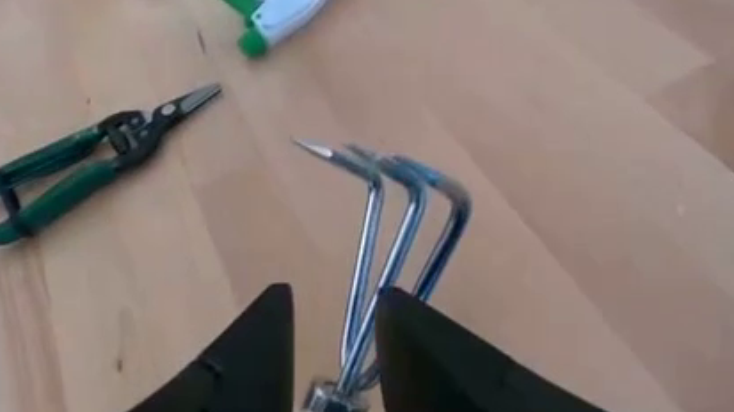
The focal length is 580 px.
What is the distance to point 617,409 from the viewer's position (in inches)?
9.30

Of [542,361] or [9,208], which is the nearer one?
[542,361]

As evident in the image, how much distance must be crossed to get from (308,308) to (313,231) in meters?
0.04

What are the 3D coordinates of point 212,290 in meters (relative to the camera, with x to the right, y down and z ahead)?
(-0.079, 0.043, 0.283)

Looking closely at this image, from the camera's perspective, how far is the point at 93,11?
43.4 centimetres

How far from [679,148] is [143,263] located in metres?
0.28

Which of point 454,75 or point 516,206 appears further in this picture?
point 454,75

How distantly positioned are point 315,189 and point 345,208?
0.071 ft

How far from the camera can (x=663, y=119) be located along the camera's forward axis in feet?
1.02

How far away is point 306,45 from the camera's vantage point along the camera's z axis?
1.244 feet

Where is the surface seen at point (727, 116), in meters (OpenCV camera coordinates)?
(0.175, -0.044, 0.309)

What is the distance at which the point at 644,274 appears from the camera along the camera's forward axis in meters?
0.27

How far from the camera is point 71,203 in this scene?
320 mm

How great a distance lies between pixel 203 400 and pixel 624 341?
228 mm

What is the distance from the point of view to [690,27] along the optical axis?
34.7 cm

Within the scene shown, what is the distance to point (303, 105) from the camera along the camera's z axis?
0.35m

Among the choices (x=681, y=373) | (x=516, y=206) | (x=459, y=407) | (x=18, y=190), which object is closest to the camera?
(x=459, y=407)

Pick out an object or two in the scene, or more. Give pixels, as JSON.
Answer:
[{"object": "bent-pronged metal hand rake", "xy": [388, 244]}]
